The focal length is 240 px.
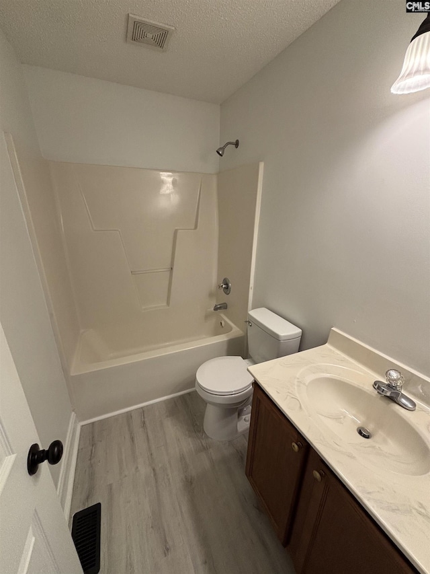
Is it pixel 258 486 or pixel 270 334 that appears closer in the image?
pixel 258 486

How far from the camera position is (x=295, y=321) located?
5.11 ft

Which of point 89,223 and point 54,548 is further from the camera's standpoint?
point 89,223

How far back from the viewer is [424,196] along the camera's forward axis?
866 millimetres

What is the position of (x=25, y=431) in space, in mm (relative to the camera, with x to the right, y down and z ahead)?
(-434, 328, 548)

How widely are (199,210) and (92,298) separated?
1291 millimetres

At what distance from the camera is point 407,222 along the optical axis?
919 millimetres

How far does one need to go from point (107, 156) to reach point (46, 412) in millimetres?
1863

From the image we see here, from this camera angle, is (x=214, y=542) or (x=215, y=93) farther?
(x=215, y=93)

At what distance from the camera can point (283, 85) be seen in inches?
56.4

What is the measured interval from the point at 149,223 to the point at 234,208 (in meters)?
0.80

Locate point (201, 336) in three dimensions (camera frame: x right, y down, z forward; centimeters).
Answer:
(-15, 53, 258)

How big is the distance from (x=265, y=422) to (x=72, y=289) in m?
1.83

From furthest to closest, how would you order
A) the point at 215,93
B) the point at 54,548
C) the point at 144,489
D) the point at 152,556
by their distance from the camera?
the point at 215,93, the point at 144,489, the point at 152,556, the point at 54,548

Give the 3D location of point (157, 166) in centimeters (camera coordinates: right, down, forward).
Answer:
(-52, -108, 215)

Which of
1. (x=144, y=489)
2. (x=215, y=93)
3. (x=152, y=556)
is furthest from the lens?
(x=215, y=93)

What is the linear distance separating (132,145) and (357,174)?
1762mm

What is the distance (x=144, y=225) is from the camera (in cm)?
221

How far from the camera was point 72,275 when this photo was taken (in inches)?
79.7

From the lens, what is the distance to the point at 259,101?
1.65 m

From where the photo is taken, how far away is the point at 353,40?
3.38 ft

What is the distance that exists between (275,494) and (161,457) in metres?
0.78

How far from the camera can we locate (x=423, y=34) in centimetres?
68
